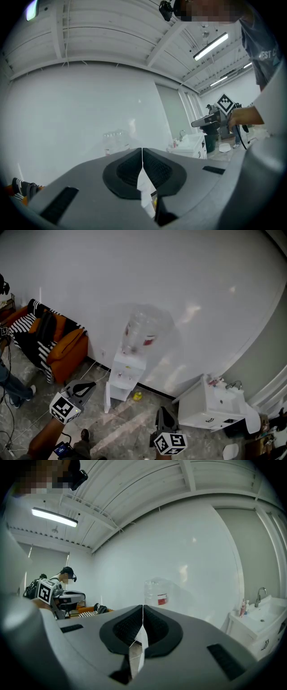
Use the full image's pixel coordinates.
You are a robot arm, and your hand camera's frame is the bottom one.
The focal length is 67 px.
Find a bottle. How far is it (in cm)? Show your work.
Position in the image: (157, 591)
Edge pixels: (144, 591), (167, 593)
Size in pixels = sqrt((167 - 144)^2 + (593 - 591)^2) = 23 px
Real size: about 22.3 cm
Depth = focal length * real size / size in pixels = 67 * 22.3 / 23 = 65.0 cm
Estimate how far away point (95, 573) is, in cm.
218.4
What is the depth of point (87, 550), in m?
2.284
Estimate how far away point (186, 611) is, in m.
0.683
